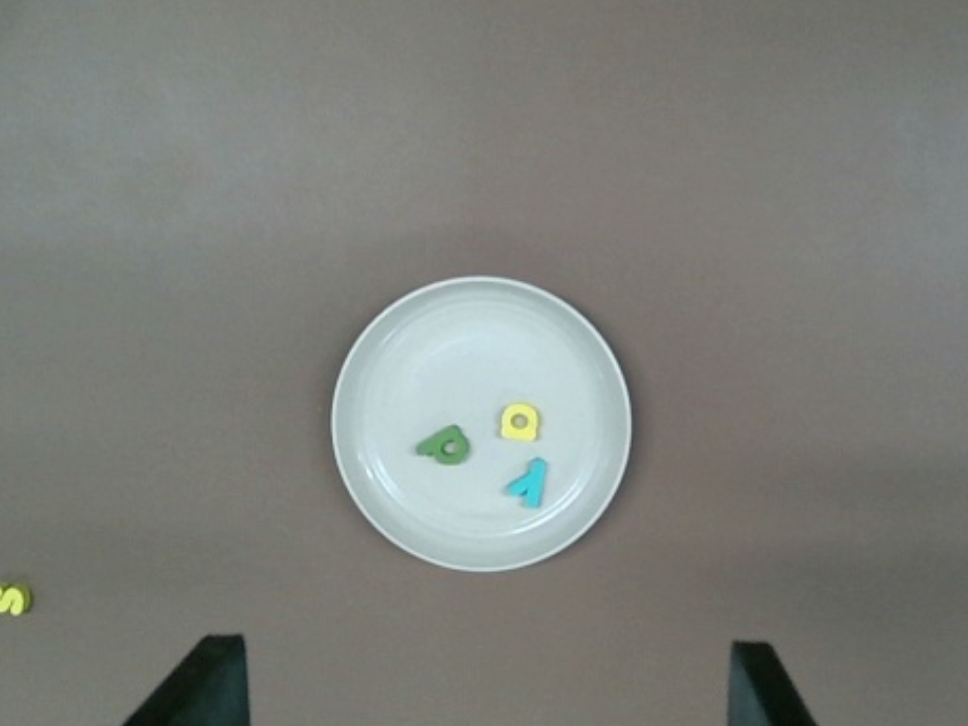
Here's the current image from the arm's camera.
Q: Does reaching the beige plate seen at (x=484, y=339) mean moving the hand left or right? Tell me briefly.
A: left
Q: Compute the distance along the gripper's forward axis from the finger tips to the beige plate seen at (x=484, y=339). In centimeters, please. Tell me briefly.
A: 40.0 centimetres in the pointing direction.
